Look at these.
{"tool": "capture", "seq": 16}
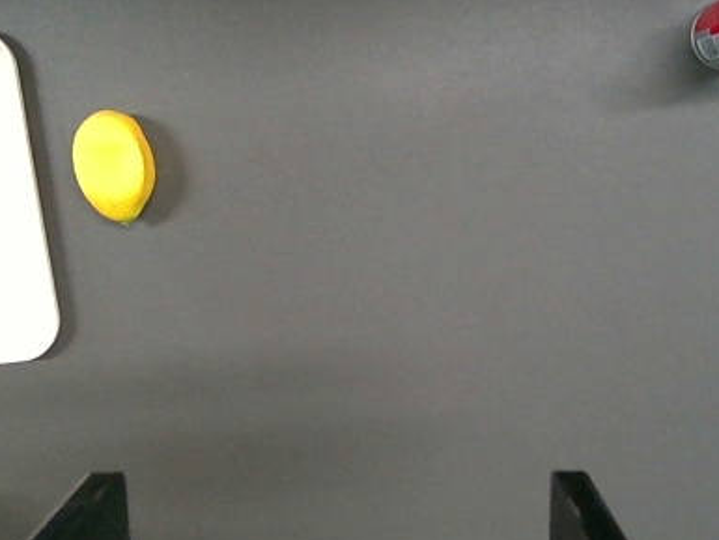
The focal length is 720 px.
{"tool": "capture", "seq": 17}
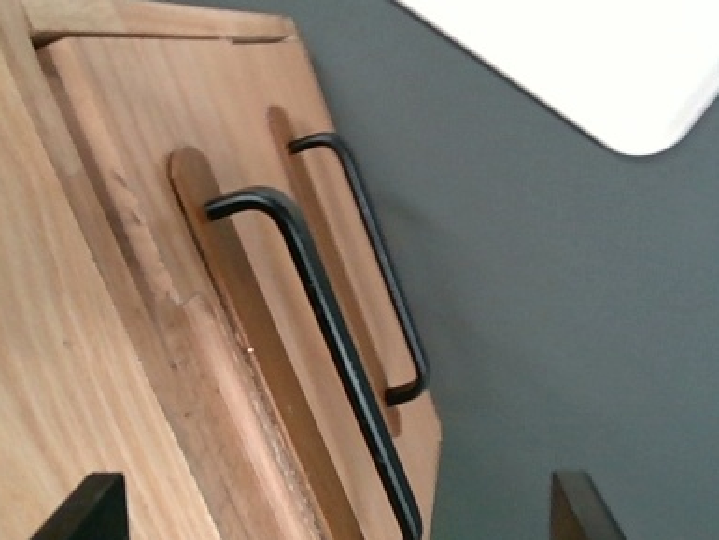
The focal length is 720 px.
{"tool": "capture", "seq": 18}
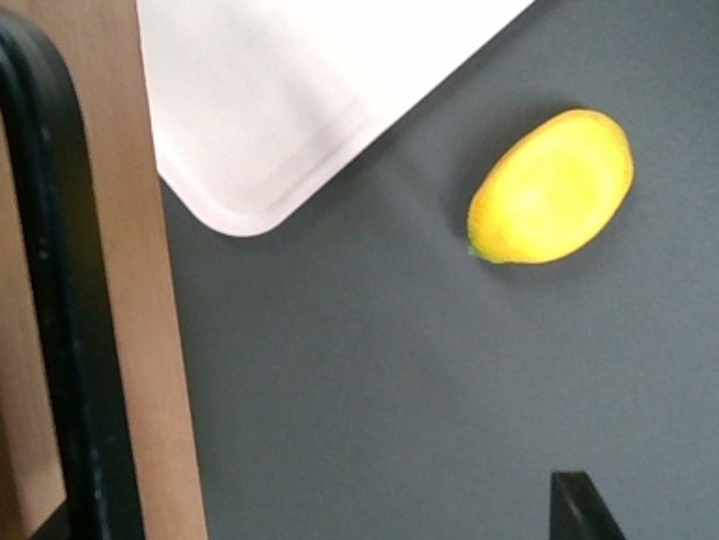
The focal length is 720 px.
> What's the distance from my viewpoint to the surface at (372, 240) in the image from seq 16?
581 millimetres
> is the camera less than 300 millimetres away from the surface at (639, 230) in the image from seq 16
No
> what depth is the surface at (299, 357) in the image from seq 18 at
403 millimetres
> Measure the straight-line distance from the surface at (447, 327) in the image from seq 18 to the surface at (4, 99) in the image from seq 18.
298 millimetres
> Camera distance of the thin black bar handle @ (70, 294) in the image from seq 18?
110 millimetres
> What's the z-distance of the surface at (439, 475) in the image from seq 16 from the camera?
612 millimetres
